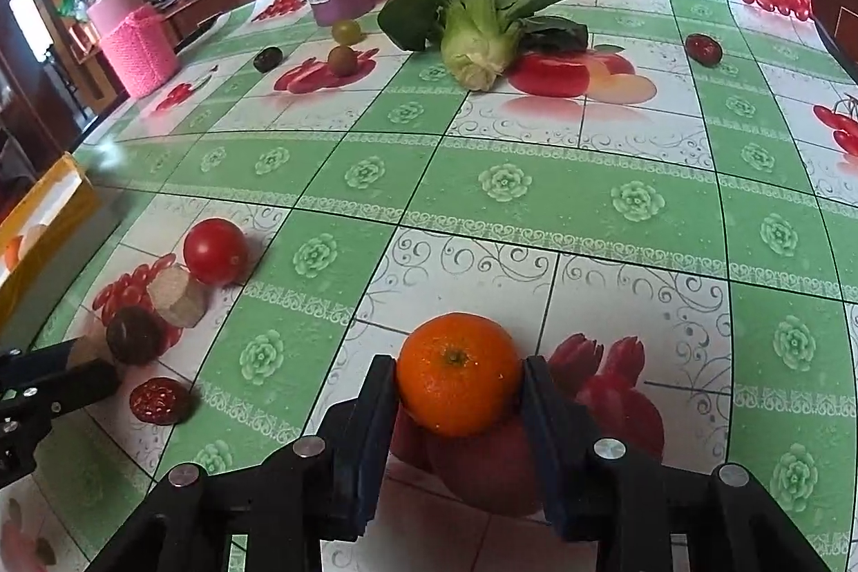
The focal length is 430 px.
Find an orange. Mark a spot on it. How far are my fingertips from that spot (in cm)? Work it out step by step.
Where the fingertips would meet: at (457, 374), depth ~ 12.9 cm
Orange: at (459, 374), depth ~ 10.4 cm
Forward = object depth - fingertip depth = 10.4 - 12.9 = -2.5 cm
Right of the fingertips ~ 0.0 cm
Down from the fingertips ~ -0.7 cm
Total distance = sqrt(forward**2 + right**2 + down**2) = sqrt((-2.5)**2 + 0.0**2 + (-0.7)**2) = 2.6 cm
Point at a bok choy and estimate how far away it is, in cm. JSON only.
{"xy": [479, 11], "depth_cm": 22.0}
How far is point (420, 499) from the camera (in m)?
0.111
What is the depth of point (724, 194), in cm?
16.0
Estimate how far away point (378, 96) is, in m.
0.251
